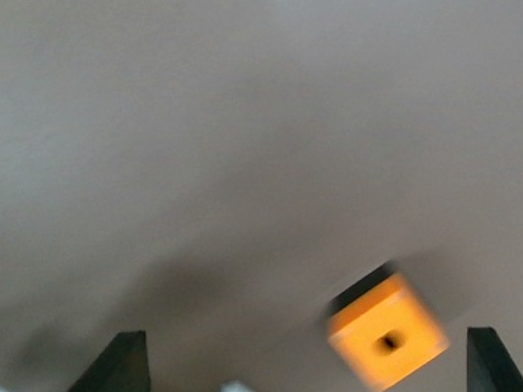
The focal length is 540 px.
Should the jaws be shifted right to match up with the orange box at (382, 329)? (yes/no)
yes
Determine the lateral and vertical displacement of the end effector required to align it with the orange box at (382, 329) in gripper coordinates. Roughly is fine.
Move 5 centimetres right and 15 centimetres down.
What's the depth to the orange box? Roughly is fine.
Maybe 50 centimetres.
